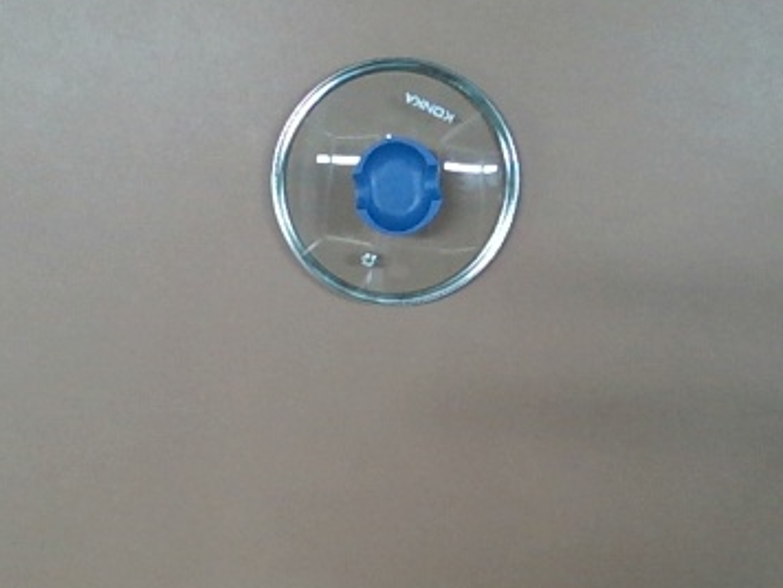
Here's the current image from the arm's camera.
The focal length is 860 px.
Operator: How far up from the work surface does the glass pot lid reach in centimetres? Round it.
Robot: 6 centimeters
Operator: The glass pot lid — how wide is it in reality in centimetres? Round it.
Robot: 17 centimeters
